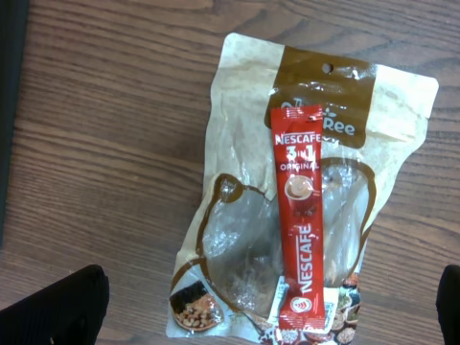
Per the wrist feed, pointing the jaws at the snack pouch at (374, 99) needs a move up.
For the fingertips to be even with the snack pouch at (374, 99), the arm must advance 0.147 m.
